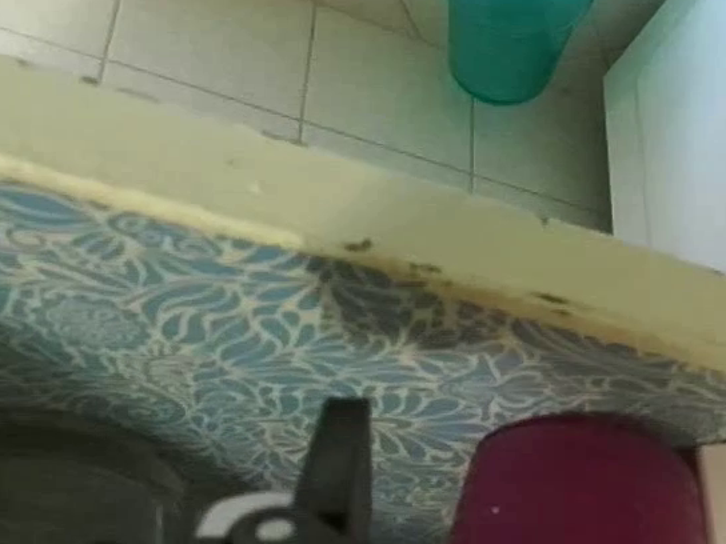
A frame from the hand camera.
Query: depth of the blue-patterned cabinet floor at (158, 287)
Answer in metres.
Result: 0.186
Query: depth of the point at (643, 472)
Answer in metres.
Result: 0.223
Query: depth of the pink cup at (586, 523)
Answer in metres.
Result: 0.213
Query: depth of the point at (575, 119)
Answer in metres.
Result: 0.643
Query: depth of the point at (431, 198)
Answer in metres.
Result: 0.185
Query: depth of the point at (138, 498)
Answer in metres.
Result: 0.244
